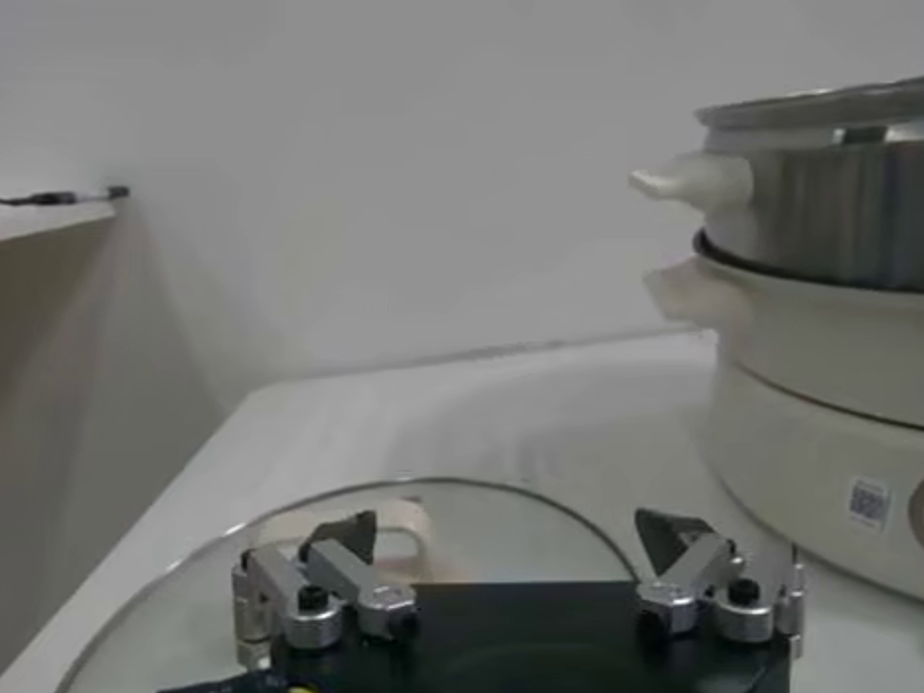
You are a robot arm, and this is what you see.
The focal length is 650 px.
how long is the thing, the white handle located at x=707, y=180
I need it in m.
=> Approximately 0.060 meters.
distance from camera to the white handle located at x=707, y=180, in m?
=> Approximately 0.298 meters.
